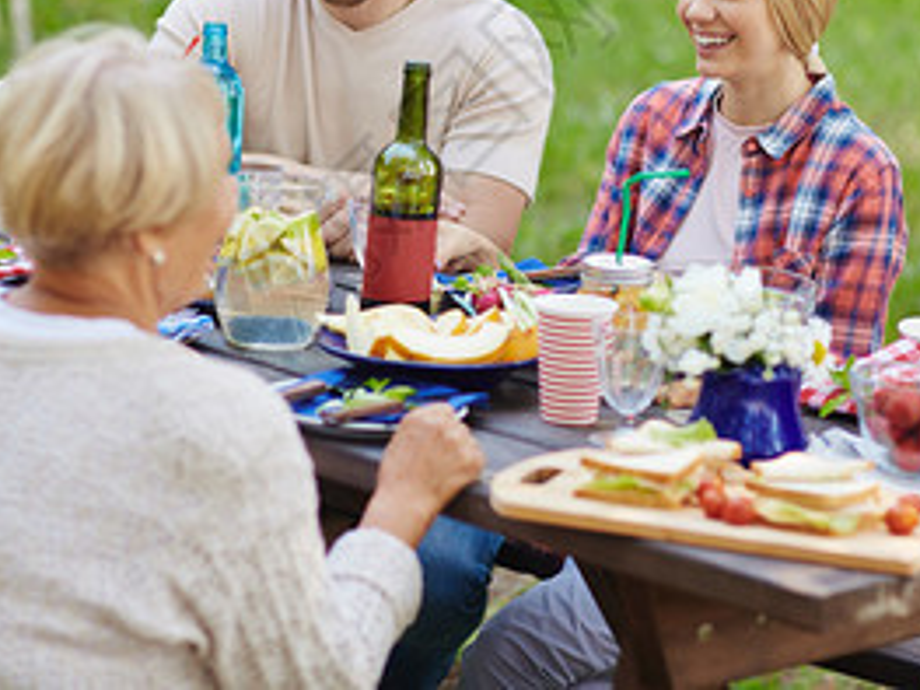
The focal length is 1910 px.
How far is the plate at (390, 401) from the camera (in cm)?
244.2
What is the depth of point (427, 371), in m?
2.555
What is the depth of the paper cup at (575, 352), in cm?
245.7
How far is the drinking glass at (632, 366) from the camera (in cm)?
242.6
